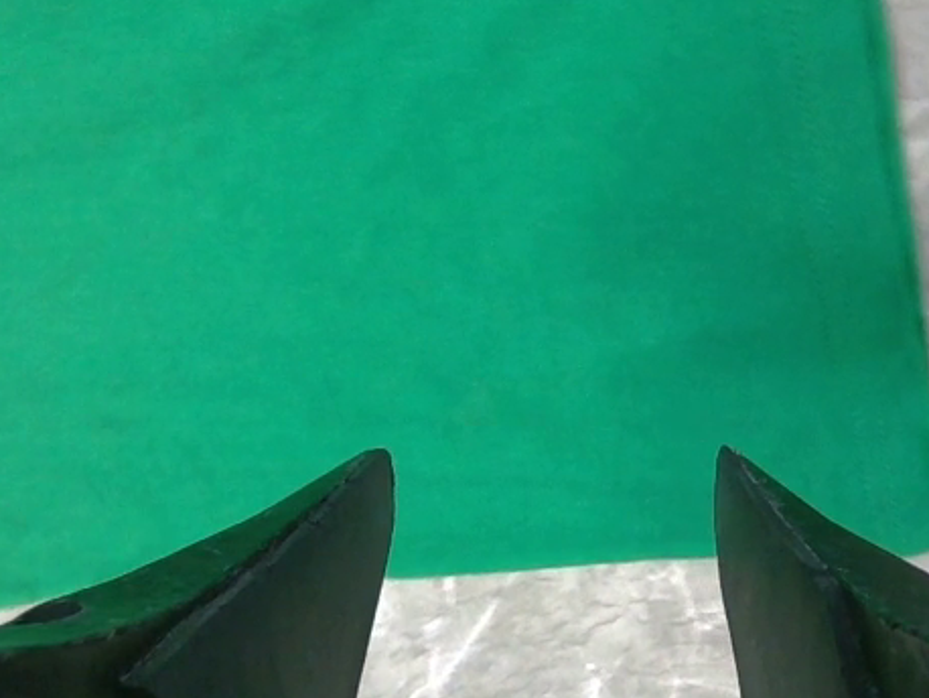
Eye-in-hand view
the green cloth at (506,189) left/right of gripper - left
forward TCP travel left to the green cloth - 87 mm
